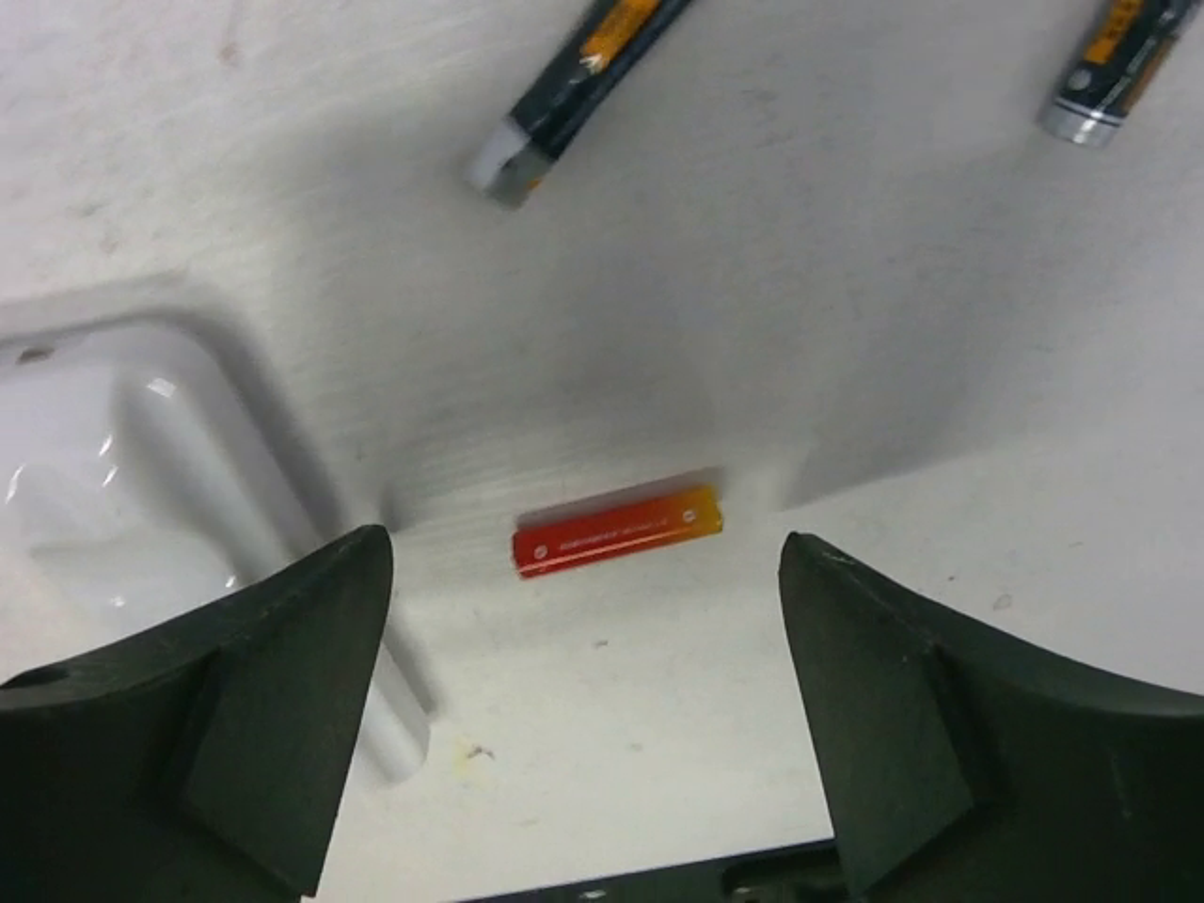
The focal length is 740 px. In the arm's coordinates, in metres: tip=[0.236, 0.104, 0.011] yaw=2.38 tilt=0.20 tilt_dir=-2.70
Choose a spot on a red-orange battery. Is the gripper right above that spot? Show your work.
Red-orange battery: at (687, 516)
Where the gripper would land: (583, 542)
Error right in the image ≈ 0.021 m
Error up in the image ≈ 0.006 m
Image right, in the arm's axes = (cos(yaw), sin(yaw)) = (cos(2.38), sin(2.38)) = (-0.724, 0.690)
Image up, in the arm's axes = (-sin(yaw), cos(yaw)) = (-0.690, -0.724)
Move = error right * image right + error up * image up = 0.021 * (-0.724, 0.690) + 0.006 * (-0.690, -0.724) = (-0.019, 0.010) m
Goal = tip + move = (0.236, 0.104) + (-0.019, 0.010) = (0.217, 0.114) m
Length of the move = sqrt((-0.019)^2 + 0.010^2) = 0.021 m
Lined up (within 0.02 m)? 0.021 >= 0.02, so no
